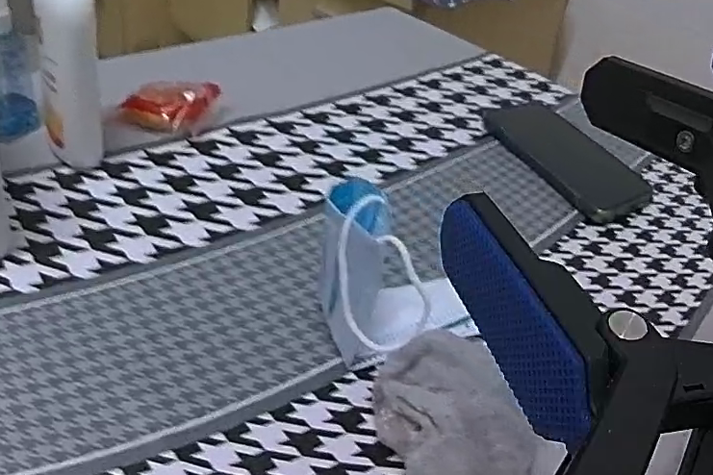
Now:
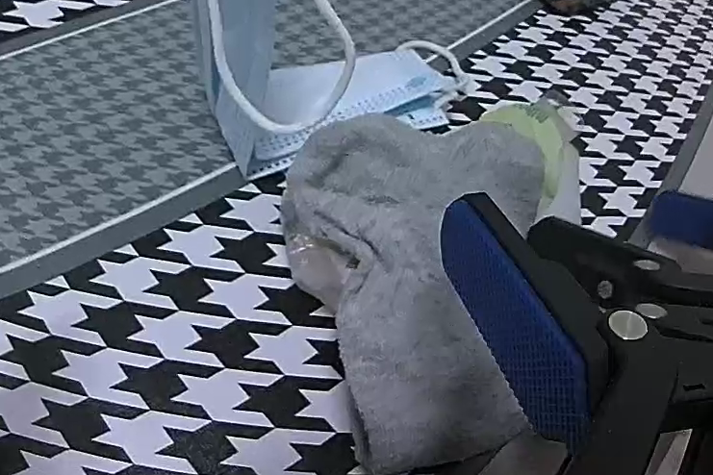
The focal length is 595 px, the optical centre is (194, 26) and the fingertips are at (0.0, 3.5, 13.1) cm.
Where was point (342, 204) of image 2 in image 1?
[414, 391]
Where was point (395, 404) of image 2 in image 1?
out of view
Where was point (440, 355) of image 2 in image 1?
out of view
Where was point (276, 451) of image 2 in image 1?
out of view
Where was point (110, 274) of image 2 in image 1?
[254, 432]
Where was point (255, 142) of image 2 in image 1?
[357, 346]
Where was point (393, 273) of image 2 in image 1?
[443, 434]
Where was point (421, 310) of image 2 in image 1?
[460, 456]
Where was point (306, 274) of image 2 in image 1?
[387, 434]
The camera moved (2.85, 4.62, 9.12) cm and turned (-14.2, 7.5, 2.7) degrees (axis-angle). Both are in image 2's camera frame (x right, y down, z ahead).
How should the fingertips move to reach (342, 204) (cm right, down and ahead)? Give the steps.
Match in image 1: (414, 391)
Lens distortion: too large to triangulate
Depth by eye ≈ 15.5 cm
Right of the camera ≈ 4.0 cm
Down from the camera ≈ 4.9 cm
Offset = (right, down, depth) - fingertips = (4.0, 4.9, 15.5) - (0.0, 3.5, 13.1) = (4.0, 1.4, 2.4) cm
Would the fingertips close on that exact spot? no
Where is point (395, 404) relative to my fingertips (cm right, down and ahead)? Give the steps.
Match in image 1: out of view, so can't triangulate
Depth by eye ≈ 11.5 cm
Right of the camera ≈ 4.8 cm
Down from the camera ≈ 9.0 cm
Offset = (right, down, depth) - fingertips = (4.8, 9.0, 11.5) - (0.0, 3.5, 13.1) = (4.8, 5.5, -1.6) cm
Would the fingertips close on that exact spot? no
